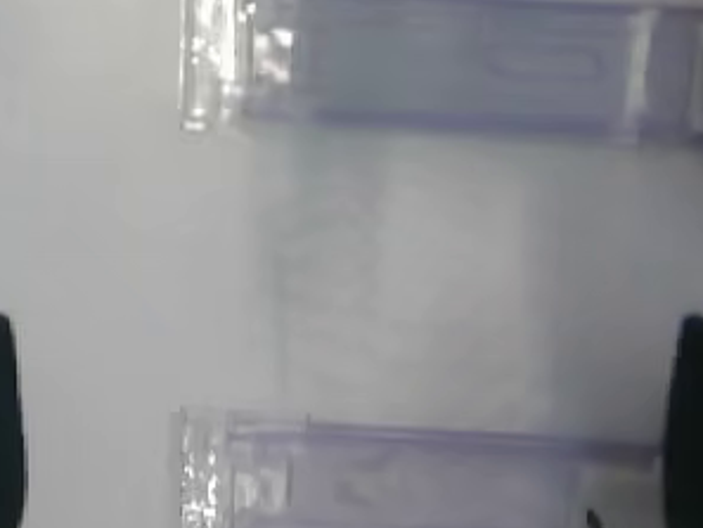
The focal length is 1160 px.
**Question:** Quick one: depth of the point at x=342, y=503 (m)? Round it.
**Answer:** approx. 0.33 m

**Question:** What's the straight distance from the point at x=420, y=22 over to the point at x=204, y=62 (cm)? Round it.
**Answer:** approx. 6 cm

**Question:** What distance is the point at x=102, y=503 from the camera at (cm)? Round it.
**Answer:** approx. 33 cm

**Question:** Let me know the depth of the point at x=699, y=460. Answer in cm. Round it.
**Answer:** approx. 11 cm

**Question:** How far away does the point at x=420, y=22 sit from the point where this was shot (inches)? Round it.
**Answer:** approx. 11 in

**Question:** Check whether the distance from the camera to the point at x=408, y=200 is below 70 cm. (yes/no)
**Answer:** yes

